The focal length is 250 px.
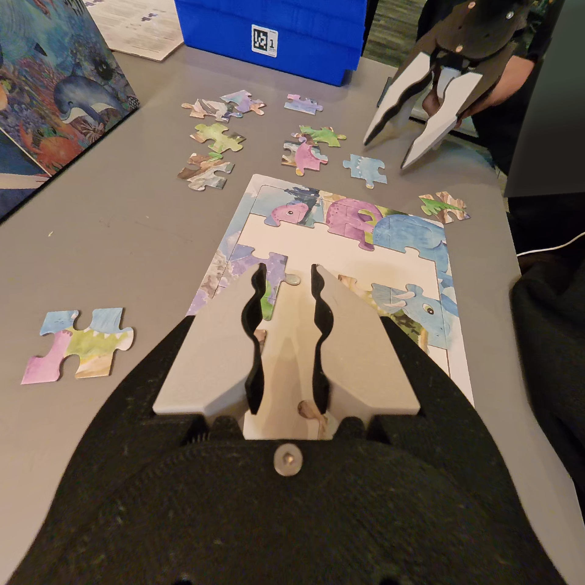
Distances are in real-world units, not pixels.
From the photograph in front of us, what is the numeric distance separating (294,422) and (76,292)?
0.578 ft

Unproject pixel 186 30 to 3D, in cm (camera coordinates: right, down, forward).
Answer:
(-16.7, -41.2, 38.6)

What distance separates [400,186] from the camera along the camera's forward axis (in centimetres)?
29.7

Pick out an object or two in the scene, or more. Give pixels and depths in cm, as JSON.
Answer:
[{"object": "puzzle tray", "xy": [332, 250], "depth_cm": 23.0}, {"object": "blue bin", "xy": [285, 31], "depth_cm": 36.5}, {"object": "picture box", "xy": [47, 79], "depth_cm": 21.2}]

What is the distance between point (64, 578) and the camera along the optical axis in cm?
3.7

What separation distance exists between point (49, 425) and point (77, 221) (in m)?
0.157

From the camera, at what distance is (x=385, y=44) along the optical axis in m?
2.661

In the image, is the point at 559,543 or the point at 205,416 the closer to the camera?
the point at 205,416

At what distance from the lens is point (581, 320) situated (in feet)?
0.602

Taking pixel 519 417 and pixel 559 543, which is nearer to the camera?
pixel 559 543

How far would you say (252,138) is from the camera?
0.302 metres

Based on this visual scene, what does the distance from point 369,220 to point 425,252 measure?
64mm

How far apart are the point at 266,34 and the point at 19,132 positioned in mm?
363

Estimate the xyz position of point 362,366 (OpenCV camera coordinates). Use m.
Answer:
(0.021, 0.023, 0.075)

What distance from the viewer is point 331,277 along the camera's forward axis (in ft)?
0.396

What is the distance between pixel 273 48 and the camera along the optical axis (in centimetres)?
38.4

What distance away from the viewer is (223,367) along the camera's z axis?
0.244 ft

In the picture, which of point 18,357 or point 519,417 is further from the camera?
point 519,417
